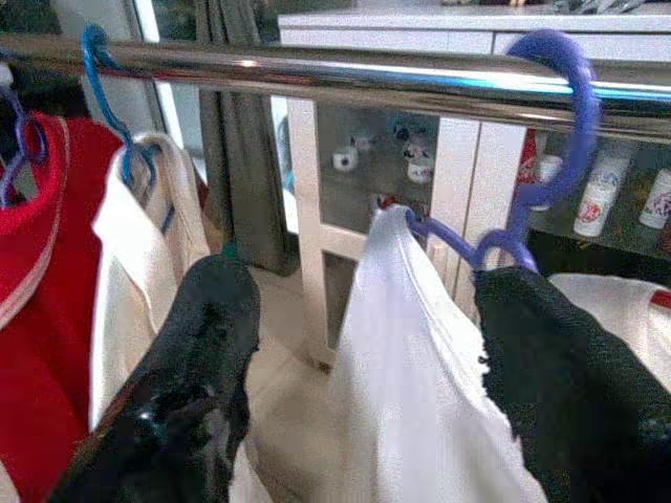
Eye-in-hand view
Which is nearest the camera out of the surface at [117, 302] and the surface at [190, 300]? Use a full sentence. In the depth comparison of the surface at [117, 302] and the surface at [190, 300], the closer one is the surface at [190, 300].
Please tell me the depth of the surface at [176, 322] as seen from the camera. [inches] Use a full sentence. In this image, the depth of the surface at [176, 322] is roughly 2.9 inches.
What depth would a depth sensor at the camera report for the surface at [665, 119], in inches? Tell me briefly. The surface at [665, 119] sits 4.3 inches from the camera.
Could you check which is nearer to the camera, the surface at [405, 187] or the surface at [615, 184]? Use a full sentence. For the surface at [405, 187] versus the surface at [615, 184], closer to the camera is the surface at [615, 184].
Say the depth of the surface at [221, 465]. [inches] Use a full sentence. From the lens, the surface at [221, 465] is about 2.6 inches away.
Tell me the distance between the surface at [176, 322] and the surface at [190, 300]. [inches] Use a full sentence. Taking depth into account, the surface at [176, 322] and the surface at [190, 300] are 0.2 inches apart.
